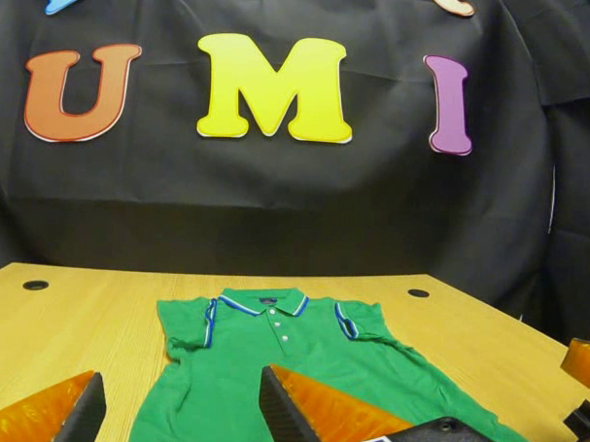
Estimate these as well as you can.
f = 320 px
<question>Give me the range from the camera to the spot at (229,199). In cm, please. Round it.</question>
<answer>The spot at (229,199) appears at a camera distance of 65 cm.</answer>
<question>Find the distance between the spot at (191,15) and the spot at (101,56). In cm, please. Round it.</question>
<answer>The vector from the spot at (191,15) to the spot at (101,56) has a length of 25 cm.</answer>
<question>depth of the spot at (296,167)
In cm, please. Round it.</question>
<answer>As far as I can tell, the spot at (296,167) is 68 cm from the camera.</answer>
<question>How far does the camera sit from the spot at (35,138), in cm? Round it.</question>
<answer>The distance from the camera to the spot at (35,138) is 50 cm.</answer>
